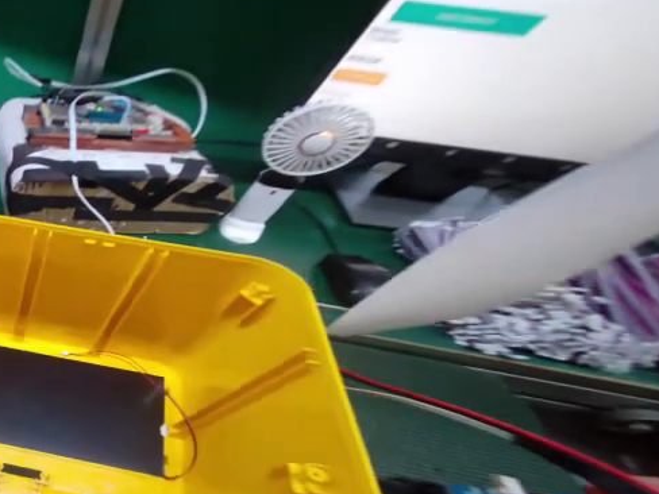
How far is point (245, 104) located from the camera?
1.410 m

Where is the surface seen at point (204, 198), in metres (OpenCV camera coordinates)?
(-0.106, -0.076, 0.509)

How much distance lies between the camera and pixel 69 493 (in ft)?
0.768

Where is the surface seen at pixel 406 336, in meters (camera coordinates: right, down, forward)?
(0.074, 0.120, 0.567)

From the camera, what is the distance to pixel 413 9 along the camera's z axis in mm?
560

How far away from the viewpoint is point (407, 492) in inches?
9.28

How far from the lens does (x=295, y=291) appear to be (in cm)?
28.3

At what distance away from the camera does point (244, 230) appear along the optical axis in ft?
1.943

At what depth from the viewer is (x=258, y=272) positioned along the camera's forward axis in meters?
0.289

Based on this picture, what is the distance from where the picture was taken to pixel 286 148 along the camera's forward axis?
52.5 cm

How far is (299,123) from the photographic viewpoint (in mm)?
502
